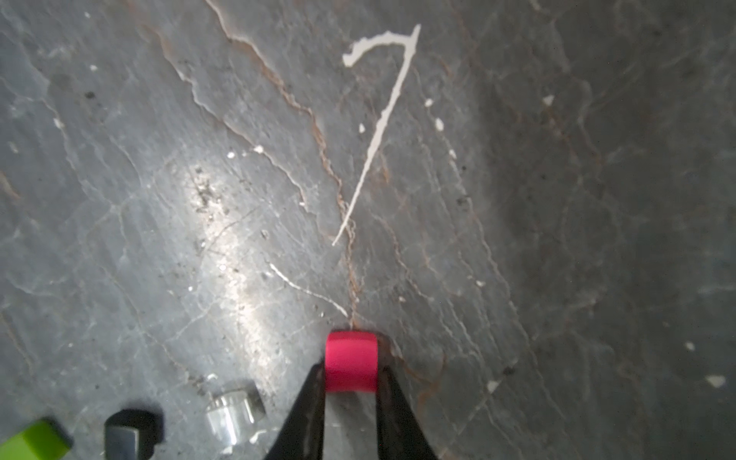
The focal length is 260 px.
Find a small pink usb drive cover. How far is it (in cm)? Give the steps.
Pixel: (350, 362)
Edges: (324, 361), (377, 362)
Size in the image = sqrt((377 - 324)^2 + (362 - 361)^2) = 53 px
Physical size ≈ 1.8 cm
Depth = focal length * physical size / size in the image = 260 * 1.8 / 53 = 8.8 cm
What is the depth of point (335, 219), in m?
0.089
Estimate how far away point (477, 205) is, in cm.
8.6
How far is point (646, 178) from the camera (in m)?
0.083
